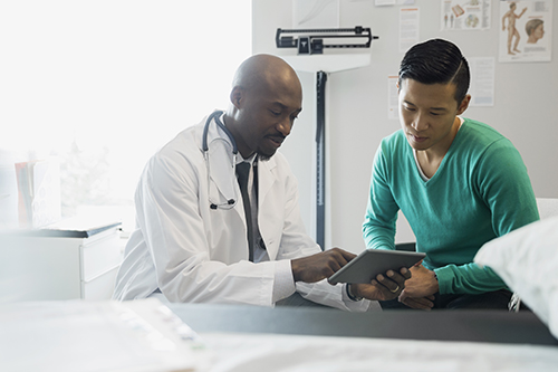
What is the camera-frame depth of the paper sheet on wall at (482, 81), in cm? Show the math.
Edge pixels: (480, 57), (480, 106)
Real size across the view ≈ 30.1 cm
Apparent size = 106 − 57 = 49 px
Focal length ≈ 440 px
Distance from the camera = focal length × real size ÷ apparent size = 440 × 30.1 ÷ 49 = 270.3 cm
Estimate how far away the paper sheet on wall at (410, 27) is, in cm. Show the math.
Edge pixels: (404, 8), (404, 52)
Real size across the view ≈ 27.1 cm
Apparent size = 52 − 8 = 44 px
Distance from the camera = focal length × real size ÷ apparent size = 440 × 27.1 ÷ 44 = 271.0 cm
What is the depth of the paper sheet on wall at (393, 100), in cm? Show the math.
Edge pixels: (392, 75), (393, 119)
Real size across the view ≈ 27.1 cm
Apparent size = √((393 − 392)² + (119 − 75)²) = 44 px
Distance from the camera = focal length × real size ÷ apparent size = 440 × 27.1 ÷ 44 = 271.0 cm
